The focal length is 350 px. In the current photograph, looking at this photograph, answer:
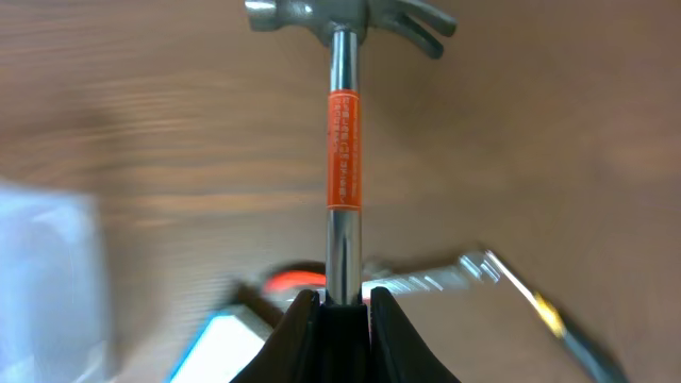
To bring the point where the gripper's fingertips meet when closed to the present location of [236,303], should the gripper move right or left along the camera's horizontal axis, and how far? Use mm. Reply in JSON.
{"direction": "left", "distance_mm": 84}

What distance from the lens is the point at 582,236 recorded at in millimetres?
286

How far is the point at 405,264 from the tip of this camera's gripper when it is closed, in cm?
20.2

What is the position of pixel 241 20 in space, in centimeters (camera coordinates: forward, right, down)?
(29.7, -8.3, -14.6)

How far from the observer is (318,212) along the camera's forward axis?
0.949 feet

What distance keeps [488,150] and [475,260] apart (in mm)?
93

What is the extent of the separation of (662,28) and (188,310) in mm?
466

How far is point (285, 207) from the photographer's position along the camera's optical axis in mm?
290

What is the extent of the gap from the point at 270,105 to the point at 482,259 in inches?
8.64

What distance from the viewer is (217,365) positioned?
0.26 metres

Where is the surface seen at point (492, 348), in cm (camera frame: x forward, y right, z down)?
(28.3, 12.8, 13.1)

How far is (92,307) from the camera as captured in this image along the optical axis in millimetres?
288

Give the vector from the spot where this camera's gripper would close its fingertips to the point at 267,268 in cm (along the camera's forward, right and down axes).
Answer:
(19.3, -5.8, 3.1)

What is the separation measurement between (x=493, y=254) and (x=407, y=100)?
0.485 feet

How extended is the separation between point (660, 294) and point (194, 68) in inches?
17.11

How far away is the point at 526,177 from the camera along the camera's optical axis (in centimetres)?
28.9

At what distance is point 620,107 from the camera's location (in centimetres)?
29.0

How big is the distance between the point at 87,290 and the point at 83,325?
29mm

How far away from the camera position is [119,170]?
0.961 feet

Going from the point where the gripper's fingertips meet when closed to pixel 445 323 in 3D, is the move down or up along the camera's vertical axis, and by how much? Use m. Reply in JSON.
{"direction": "down", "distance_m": 0.076}

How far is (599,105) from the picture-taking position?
0.952 feet

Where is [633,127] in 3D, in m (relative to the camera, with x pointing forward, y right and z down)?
(0.289, 0.251, -0.053)
